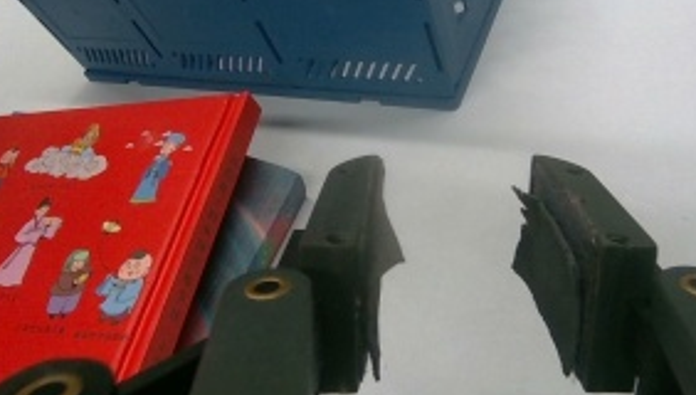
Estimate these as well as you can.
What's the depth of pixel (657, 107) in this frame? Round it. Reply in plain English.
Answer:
Seen from the camera, pixel (657, 107) lies at a depth of 8 in.
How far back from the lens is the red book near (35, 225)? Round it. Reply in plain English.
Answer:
The red book near (35, 225) appears at a camera distance of 8 in.
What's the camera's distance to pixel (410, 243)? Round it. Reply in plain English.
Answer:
Pixel (410, 243) is at a depth of 8 in.
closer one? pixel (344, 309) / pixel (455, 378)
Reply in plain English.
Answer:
Looking at pixel (344, 309) and pixel (455, 378), the camera sits closer to pixel (344, 309).
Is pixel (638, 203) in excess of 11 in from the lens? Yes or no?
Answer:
No
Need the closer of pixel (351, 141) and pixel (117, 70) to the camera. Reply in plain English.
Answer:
Looking at pixel (351, 141) and pixel (117, 70), the camera sits closer to pixel (351, 141).
